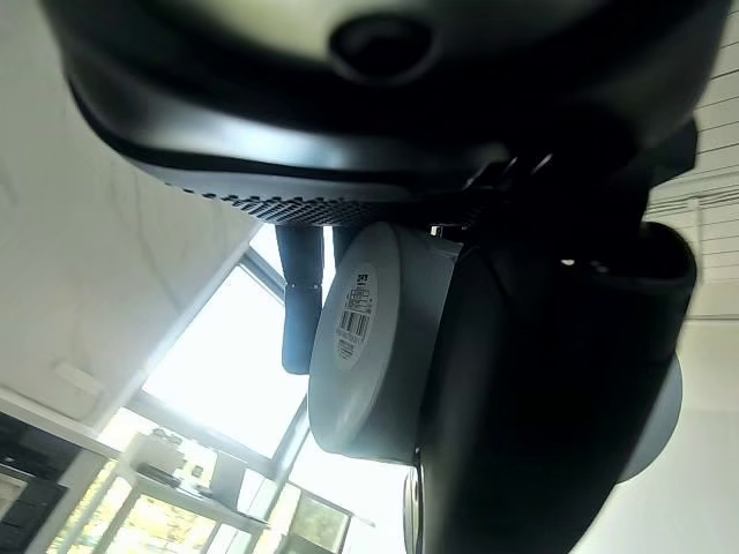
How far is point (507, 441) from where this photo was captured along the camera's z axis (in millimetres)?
64

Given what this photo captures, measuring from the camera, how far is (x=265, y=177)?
6.2 centimetres

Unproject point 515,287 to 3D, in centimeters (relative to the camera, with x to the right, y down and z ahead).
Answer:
(2.2, -0.1, 6.1)

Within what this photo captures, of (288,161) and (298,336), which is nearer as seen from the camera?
(288,161)

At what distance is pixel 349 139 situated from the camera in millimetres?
53

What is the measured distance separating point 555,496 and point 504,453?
0.51 inches

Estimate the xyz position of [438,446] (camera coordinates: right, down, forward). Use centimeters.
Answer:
(1.1, 3.3, 7.5)

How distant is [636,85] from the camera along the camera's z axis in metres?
0.049

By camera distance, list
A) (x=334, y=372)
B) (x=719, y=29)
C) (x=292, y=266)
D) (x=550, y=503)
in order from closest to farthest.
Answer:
(x=719, y=29), (x=550, y=503), (x=334, y=372), (x=292, y=266)

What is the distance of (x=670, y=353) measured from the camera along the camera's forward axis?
0.197ft

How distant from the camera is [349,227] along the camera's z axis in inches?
4.52

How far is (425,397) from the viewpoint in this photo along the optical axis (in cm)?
8.6

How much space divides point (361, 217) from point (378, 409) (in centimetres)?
5.3

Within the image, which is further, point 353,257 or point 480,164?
point 353,257

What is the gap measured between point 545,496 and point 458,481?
1.6 centimetres

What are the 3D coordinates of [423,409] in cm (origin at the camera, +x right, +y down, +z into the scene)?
(0.9, 2.9, 8.6)

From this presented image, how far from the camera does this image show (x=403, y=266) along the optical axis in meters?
0.090

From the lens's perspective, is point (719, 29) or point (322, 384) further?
point (322, 384)

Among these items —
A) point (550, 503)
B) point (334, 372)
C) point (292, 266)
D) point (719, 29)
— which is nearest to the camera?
point (719, 29)

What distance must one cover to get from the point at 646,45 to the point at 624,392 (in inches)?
2.07

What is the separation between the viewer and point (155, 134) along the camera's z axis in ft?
0.163
